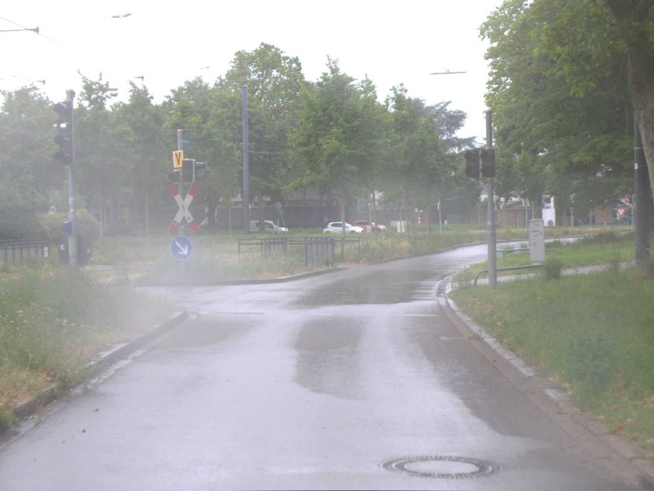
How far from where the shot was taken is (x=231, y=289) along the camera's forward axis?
34.8 meters

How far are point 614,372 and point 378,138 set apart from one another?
4180 cm

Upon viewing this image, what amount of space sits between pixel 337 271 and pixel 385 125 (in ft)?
40.3

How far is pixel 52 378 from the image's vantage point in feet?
40.5

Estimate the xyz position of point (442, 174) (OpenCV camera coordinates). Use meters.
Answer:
(5.55, -3.36, 67.21)

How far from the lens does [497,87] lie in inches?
3097

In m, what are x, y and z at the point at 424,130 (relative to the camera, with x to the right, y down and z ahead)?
(4.64, -5.41, 66.59)

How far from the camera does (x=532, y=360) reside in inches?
600

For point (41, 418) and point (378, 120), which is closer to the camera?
point (41, 418)

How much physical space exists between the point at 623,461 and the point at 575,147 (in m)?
46.6

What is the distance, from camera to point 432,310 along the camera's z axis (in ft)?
81.4

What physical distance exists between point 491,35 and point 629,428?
6840cm

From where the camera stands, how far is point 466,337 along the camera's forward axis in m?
19.2

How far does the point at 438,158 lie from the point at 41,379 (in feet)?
201

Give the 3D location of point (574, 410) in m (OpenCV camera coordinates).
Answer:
(2.09, 1.38, 11.78)

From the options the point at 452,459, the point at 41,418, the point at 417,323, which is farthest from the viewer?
the point at 417,323

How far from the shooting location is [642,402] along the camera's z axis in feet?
36.4

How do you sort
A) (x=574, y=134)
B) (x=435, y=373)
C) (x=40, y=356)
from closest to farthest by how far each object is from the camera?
(x=40, y=356) < (x=435, y=373) < (x=574, y=134)

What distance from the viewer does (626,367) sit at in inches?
497

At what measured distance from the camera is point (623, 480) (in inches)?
345

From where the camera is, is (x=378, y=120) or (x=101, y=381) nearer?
(x=101, y=381)

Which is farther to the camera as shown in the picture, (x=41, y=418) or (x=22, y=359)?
(x=22, y=359)

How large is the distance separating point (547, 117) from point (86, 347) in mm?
46056
